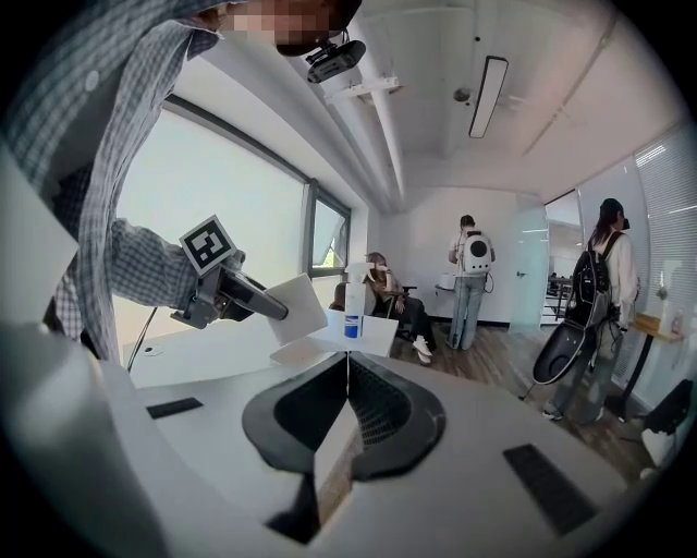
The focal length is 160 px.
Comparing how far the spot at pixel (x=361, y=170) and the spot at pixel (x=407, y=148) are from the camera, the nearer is the spot at pixel (x=361, y=170).
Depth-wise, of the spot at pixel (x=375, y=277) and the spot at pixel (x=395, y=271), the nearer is the spot at pixel (x=375, y=277).
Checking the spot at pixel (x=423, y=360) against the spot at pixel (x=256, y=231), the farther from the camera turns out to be the spot at pixel (x=423, y=360).
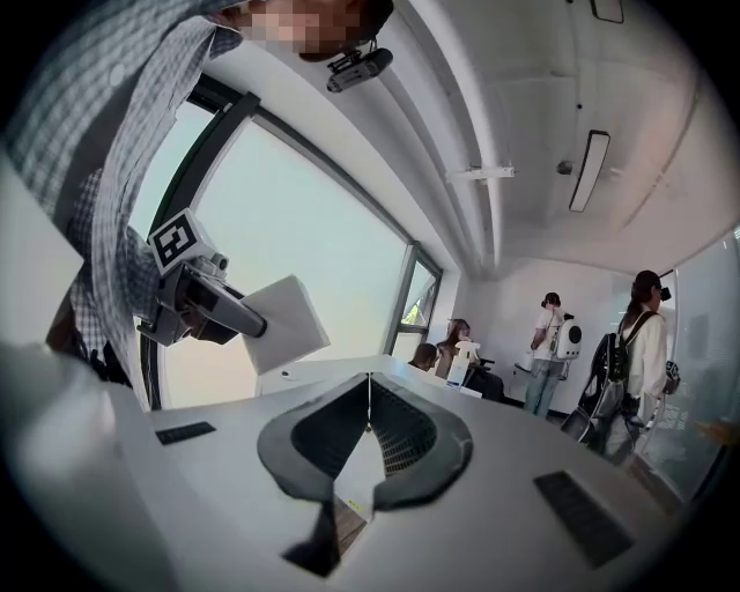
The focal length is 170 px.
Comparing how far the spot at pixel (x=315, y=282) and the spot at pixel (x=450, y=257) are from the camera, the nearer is the spot at pixel (x=315, y=282).
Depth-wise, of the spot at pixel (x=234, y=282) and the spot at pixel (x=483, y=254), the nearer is the spot at pixel (x=234, y=282).
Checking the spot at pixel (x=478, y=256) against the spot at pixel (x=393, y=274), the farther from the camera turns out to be the spot at pixel (x=478, y=256).
